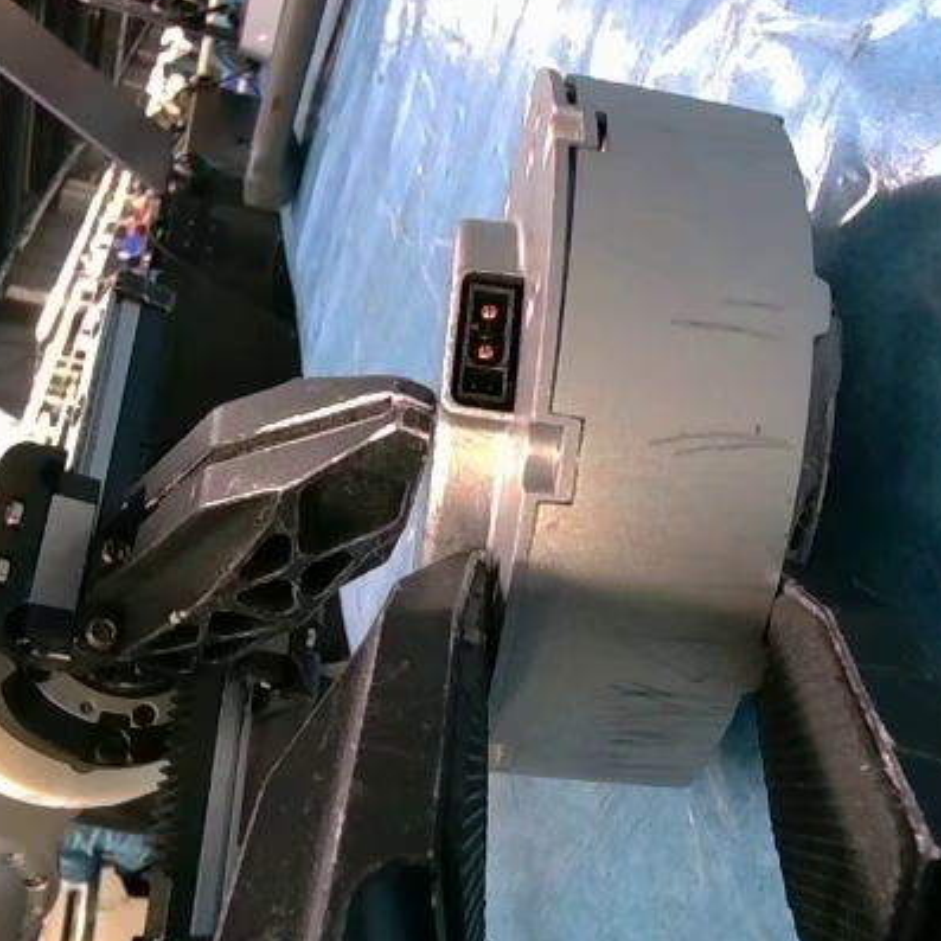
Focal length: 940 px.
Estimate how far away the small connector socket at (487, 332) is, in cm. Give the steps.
Real size ≈ 1.4 cm
Edge pixels: (482, 407), (491, 277)
Apparent size = √((491 - 482)² + (407 - 277)²) = 130 px
Depth = focal length × real size / apparent size = 940 × 1.4 / 130 = 10.1 cm
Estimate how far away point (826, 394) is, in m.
0.091
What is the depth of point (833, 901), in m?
0.069
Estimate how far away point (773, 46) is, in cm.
14.7
